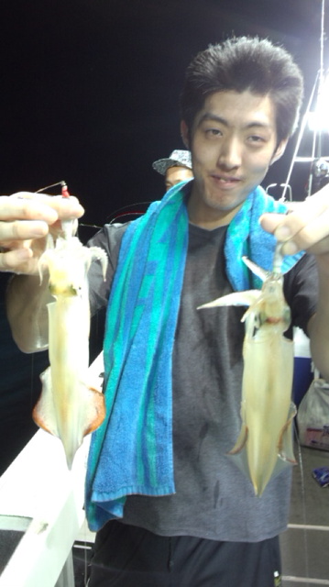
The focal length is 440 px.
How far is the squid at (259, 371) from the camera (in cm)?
45.7
